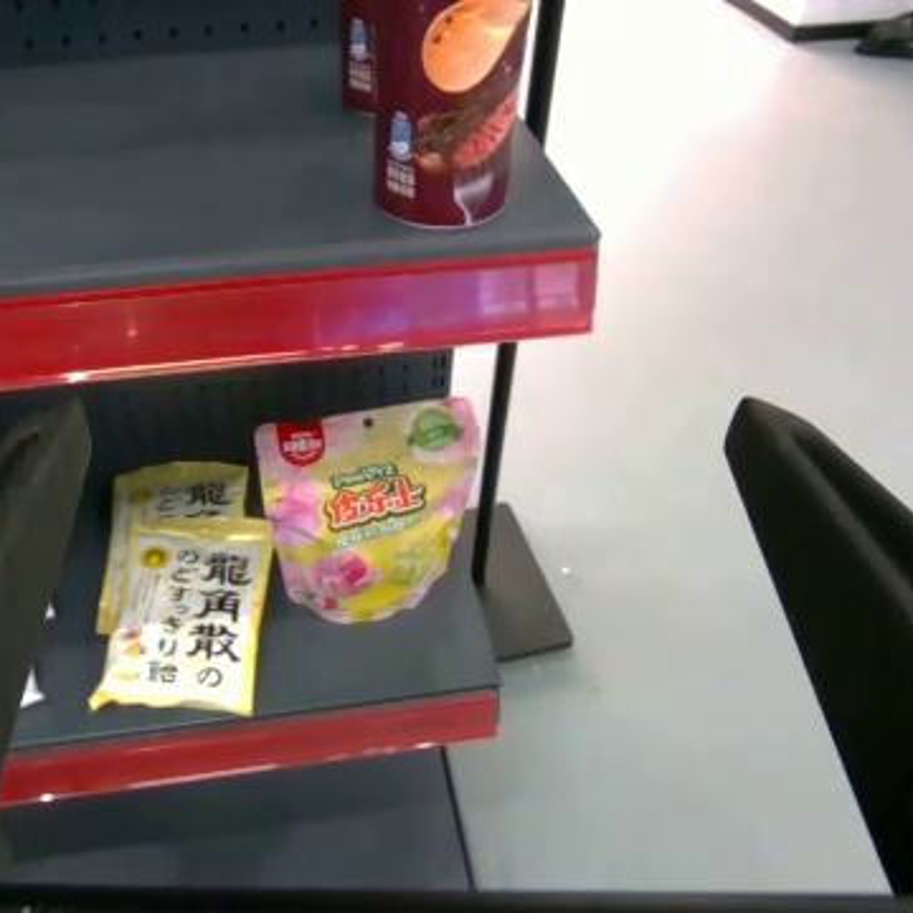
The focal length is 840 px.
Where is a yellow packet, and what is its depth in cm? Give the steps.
Location: (181, 650)
Edges: (122, 607), (258, 625)
Apparent size = √((258 − 122)² + (625 − 607)²) = 137 px
Physical size ≈ 11.9 cm
Distance = focal length × physical size / apparent size = 840 × 11.9 / 137 = 73.0 cm
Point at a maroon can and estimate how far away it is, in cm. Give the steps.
Location: (452, 41)
Edges: (379, 114), (516, 114)
Apparent size = 516 − 379 = 137 px
Physical size ≈ 6.0 cm
Distance = focal length × physical size / apparent size = 840 × 6.0 / 137 = 36.8 cm
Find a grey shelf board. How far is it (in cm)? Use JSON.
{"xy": [130, 173], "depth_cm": 44.8}
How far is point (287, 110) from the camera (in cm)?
51.0
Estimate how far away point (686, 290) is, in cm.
199.0
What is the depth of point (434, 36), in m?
0.34
